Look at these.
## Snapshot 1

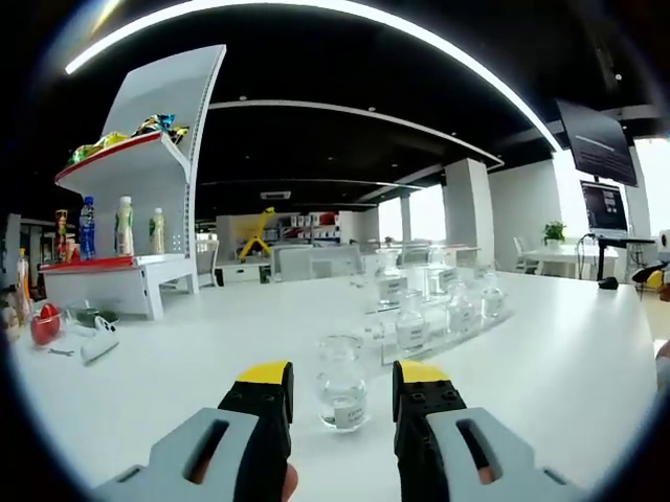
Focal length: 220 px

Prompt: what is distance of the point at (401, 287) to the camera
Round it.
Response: 13 in

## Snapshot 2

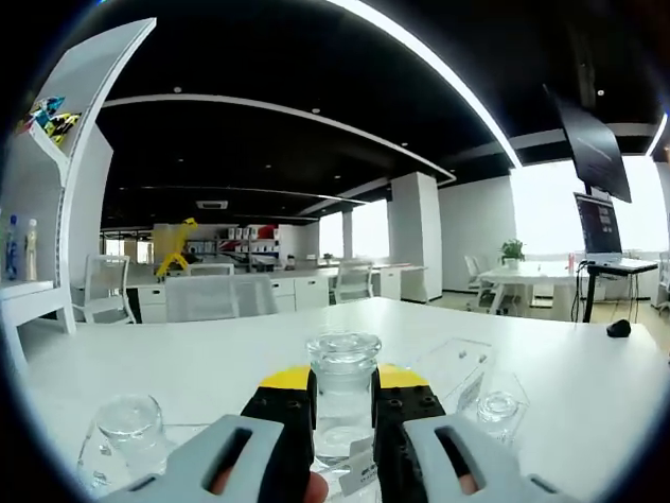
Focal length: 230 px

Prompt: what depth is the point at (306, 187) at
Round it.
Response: 194 in

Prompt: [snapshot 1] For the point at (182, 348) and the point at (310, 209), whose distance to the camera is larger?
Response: The point at (310, 209)

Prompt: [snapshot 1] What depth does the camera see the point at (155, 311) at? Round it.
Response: 16 in

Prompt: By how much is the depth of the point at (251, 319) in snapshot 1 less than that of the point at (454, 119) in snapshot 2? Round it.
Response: 79 in

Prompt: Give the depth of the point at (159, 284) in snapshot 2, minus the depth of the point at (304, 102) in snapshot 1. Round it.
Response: -30 in

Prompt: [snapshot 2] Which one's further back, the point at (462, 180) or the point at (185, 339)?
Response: The point at (462, 180)

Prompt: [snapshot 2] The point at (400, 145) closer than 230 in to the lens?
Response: Yep

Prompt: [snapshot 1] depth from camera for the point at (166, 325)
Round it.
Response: 15 in

